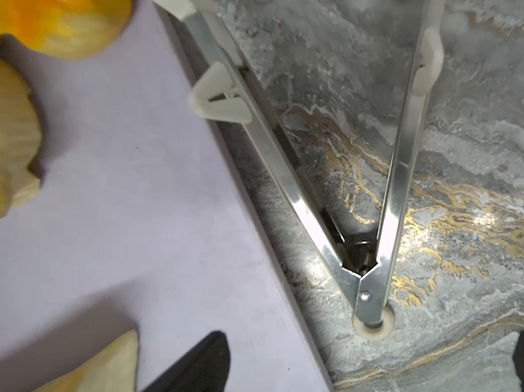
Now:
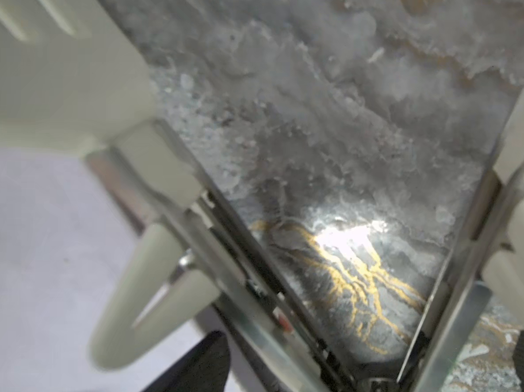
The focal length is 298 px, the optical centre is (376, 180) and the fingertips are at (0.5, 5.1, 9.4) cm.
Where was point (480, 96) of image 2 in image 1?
[411, 5]
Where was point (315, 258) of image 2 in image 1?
[313, 137]
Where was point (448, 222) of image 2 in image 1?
[402, 99]
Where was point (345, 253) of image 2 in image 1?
[333, 130]
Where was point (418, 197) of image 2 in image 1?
[380, 80]
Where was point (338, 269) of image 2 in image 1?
[329, 145]
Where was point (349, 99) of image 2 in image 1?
[332, 12]
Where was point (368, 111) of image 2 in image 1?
[343, 20]
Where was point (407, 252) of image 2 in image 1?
[377, 126]
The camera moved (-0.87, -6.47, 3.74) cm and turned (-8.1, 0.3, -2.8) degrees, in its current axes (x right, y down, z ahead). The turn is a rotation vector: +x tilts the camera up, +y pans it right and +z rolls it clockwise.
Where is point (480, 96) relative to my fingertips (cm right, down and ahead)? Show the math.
In image 1: (411, 5)
Lens distortion: small, but non-square pixels can throw off triangulation
Estimated depth ≈ 7.6 cm
Right of the camera ≈ 2.7 cm
Down from the camera ≈ -2.0 cm
Offset = (right, down, depth) − fingertips = (2.7, -2.0, 7.6) − (0.5, 5.1, 9.4) = (2.2, -7.1, -1.8) cm
Is that point where the fingertips would close? no
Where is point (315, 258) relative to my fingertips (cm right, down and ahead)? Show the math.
In image 1: (313, 137)
Lens distortion: small
Corrected for the turn = (313, 137) rotated by (8.1, -0.3, 2.8) degrees = (313, 90)
Disparity in y = 90 − 258 = -168 px
Pixels from centre = 90 − 180 = -90 px
Depth = (focal length × move down − pixels from centre × move ahead) / disparity = (298 × (-6.47) − (-90) × 3.74) / (-168) = (-1928.06 − (-336.6)) / (-168) = -1591.46 / (-168) = 9.5 cm
Right of the camera ≈ -1.9 cm
Down from the camera ≈ 2.3 cm
Offset = (right, down, depth) − fingertips = (-1.9, 2.3, 9.5) − (0.5, 5.1, 9.4) = (-2.4, -2.8, 0.1) cm
Is that point where the fingertips would close? no
